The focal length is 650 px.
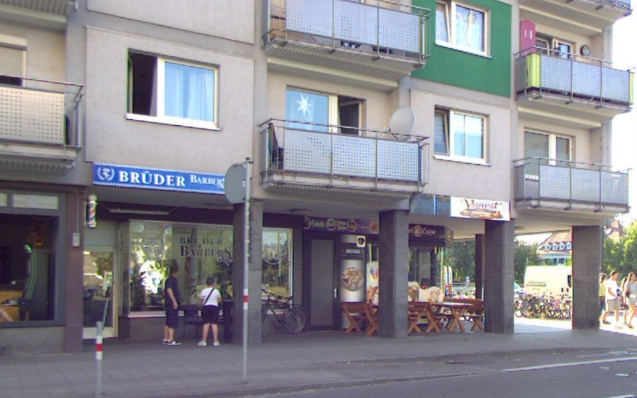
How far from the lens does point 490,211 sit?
56.6 ft

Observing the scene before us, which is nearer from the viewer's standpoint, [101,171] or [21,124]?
[21,124]

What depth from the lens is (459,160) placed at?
17.0 metres

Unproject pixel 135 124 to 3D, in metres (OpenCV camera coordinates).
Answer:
(-3.52, -1.36, 13.44)

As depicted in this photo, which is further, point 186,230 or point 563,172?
point 186,230

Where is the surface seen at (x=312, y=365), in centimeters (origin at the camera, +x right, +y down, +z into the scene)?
(-8, 267, 1071)

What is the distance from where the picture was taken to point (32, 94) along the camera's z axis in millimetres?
11817

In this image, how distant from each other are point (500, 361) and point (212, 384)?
18.2 feet

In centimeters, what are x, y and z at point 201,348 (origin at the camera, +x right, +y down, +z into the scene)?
(-224, 279, 1274)

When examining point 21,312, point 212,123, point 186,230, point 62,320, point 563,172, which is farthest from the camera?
point 186,230

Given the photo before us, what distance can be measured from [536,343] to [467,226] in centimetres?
887

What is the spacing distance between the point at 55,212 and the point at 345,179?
582 cm

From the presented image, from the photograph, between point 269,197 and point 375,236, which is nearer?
point 269,197

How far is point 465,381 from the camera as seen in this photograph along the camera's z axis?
373 inches

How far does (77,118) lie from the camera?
513 inches

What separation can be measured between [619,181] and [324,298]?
9115 mm

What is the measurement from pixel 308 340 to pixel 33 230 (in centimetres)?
708

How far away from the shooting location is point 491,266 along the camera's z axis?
17.8m

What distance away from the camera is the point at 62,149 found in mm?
11889

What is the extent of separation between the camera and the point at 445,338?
14.7 metres

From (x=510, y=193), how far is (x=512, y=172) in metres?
0.55

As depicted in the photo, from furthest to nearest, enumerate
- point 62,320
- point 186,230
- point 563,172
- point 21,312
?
1. point 186,230
2. point 563,172
3. point 21,312
4. point 62,320

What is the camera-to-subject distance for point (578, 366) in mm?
10771
